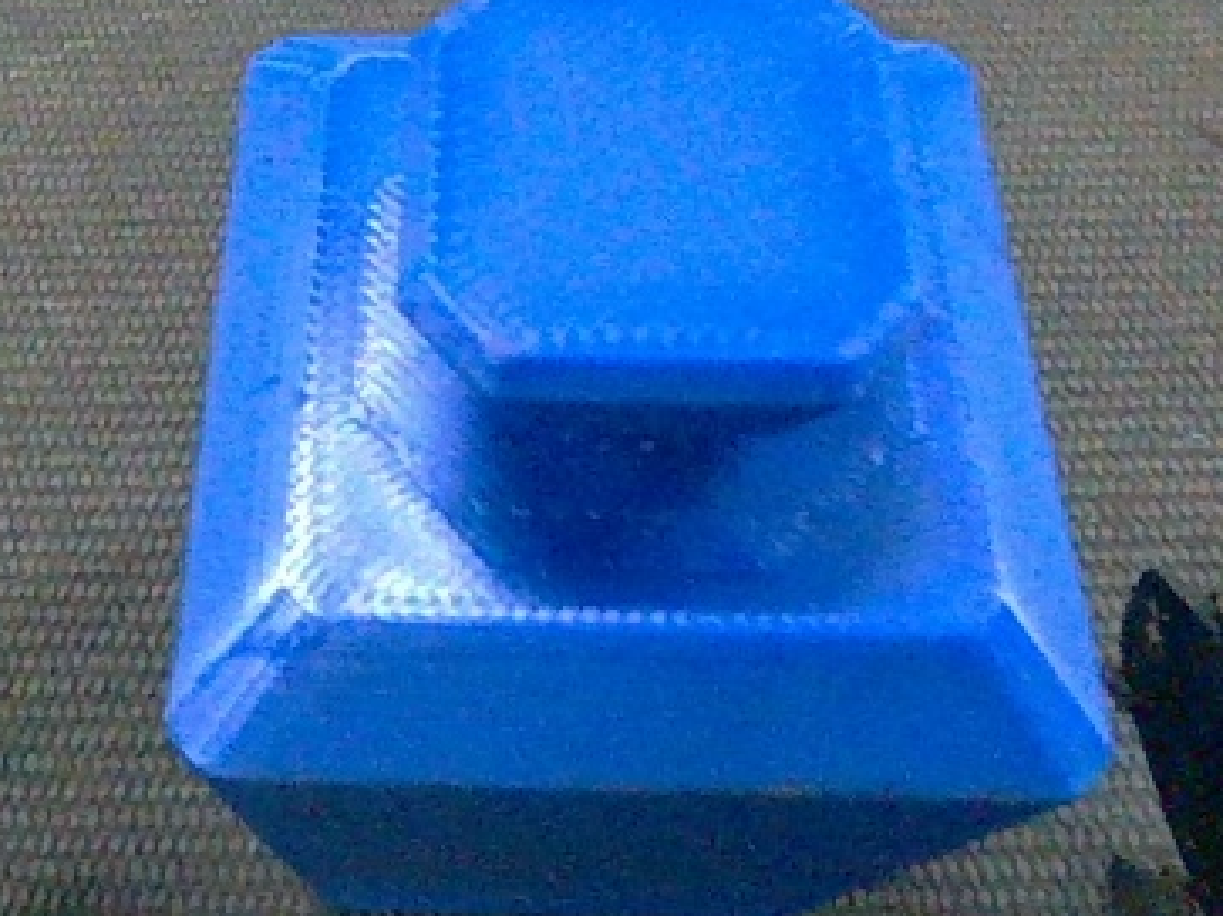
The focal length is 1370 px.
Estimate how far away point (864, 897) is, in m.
0.13
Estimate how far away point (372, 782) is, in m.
0.07
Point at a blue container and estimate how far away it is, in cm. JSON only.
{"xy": [635, 584], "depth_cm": 6.5}
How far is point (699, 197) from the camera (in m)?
0.07
